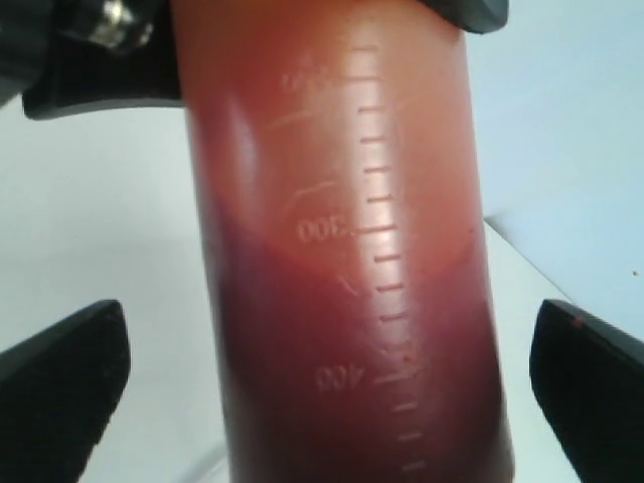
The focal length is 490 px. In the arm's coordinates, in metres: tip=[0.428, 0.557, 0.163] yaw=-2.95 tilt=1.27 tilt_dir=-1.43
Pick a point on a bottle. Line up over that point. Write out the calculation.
Bottle: at (329, 118)
Spot straight below the gripper: (327, 360)
Gap right in the image ≈ -0.012 m
Gap up in the image ≈ -0.003 m
Image right, in the arm's axes = (cos(yaw), sin(yaw)) = (cos(-2.95), sin(-2.95)) = (-0.982, -0.190)
Image up, in the arm's axes = (-sin(yaw), cos(yaw)) = (0.190, -0.982)
Move = gap right * image right + gap up * image up = -0.012 * (-0.982, -0.190) + (-0.003) * (0.190, -0.982) = (0.011, 0.005) m
Target = tip + move = (0.428, 0.557) + (0.011, 0.005) = (0.439, 0.562) m
Length of the move = sqrt(0.011^2 + 0.005^2) = 0.012 m
Lined up already (within 0.02 m)? 0.012 < 0.02, so yes
